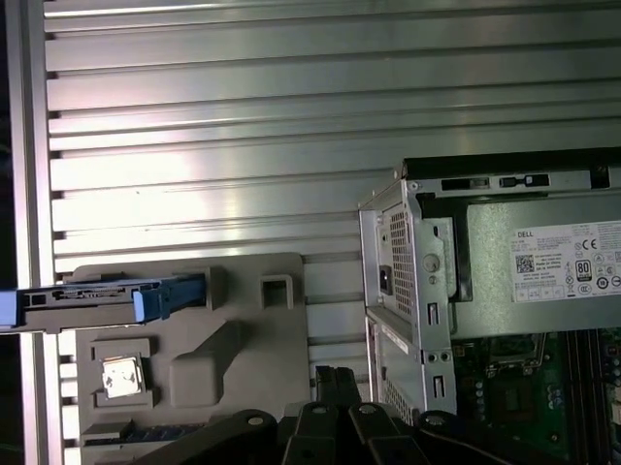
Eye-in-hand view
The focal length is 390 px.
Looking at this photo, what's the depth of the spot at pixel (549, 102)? roughly 0.386 meters
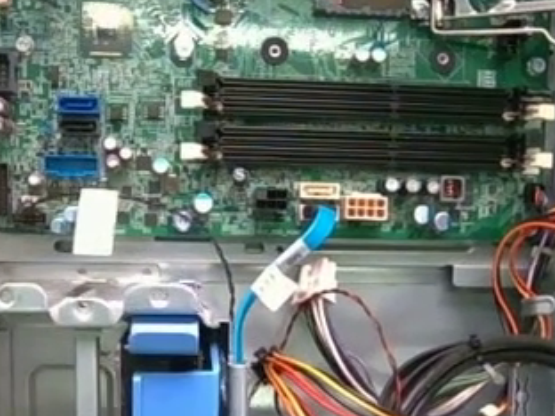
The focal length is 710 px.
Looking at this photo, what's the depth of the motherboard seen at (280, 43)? roughly 0.317 meters
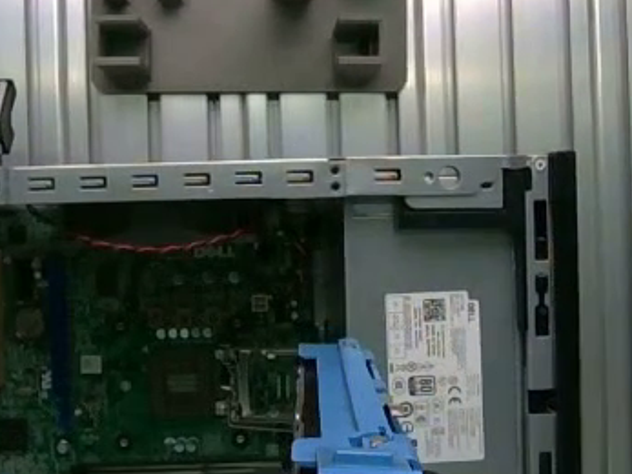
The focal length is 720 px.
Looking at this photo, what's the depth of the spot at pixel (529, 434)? roughly 0.323 meters
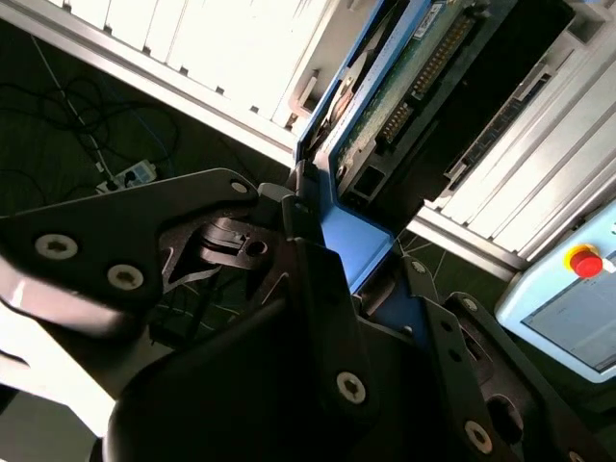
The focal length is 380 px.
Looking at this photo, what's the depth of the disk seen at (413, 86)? roughly 0.115 meters
